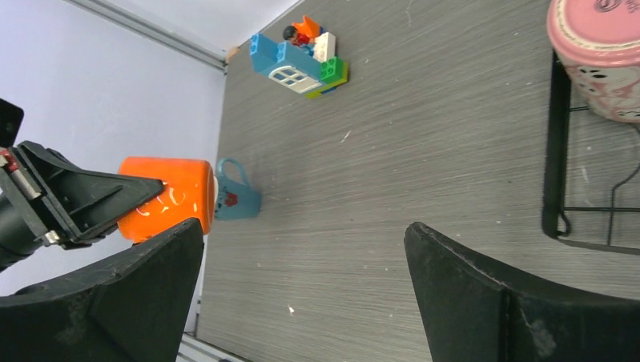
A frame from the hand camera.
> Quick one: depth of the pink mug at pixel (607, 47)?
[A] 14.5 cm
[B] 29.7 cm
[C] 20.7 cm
[C] 20.7 cm
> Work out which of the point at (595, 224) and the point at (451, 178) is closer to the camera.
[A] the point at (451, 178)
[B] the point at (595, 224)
[B] the point at (595, 224)
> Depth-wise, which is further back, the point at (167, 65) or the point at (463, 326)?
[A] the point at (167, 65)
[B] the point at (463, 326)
[A] the point at (167, 65)
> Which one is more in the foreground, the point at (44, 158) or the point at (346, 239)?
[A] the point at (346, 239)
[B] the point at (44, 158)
[B] the point at (44, 158)
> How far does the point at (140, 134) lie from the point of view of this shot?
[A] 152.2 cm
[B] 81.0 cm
[B] 81.0 cm
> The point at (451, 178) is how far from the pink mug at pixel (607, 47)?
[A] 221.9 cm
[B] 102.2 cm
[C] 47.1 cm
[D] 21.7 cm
[D] 21.7 cm
